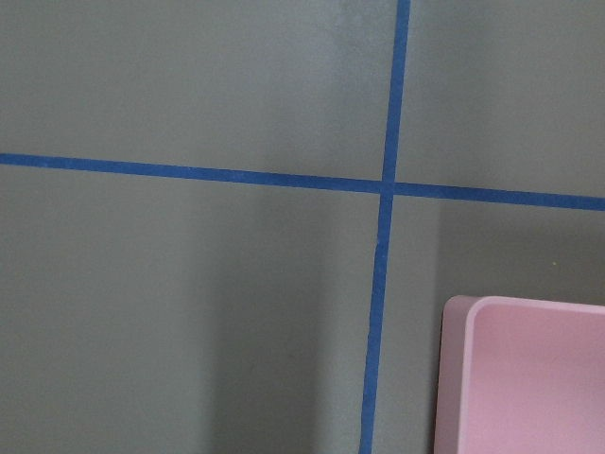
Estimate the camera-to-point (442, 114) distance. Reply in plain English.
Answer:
342 mm from the camera.
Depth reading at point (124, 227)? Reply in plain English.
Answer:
About 365 mm.
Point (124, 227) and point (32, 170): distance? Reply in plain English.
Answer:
My estimate is 98 mm.
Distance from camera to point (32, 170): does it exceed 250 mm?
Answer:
Yes.
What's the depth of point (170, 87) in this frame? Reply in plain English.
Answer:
Around 367 mm.
